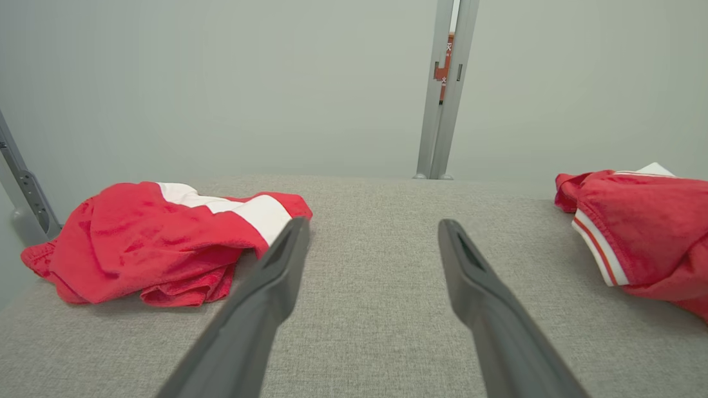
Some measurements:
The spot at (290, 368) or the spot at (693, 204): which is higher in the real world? It's the spot at (693, 204).
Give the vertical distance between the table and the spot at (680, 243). Its height is 76mm.
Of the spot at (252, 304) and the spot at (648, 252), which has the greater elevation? The spot at (252, 304) is higher.
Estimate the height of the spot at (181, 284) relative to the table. It's 20mm up.
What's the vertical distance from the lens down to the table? It's 205mm up.
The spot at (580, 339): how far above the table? Its height is 0mm.
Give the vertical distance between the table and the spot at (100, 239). Its height is 24mm.
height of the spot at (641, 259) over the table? Its height is 51mm.
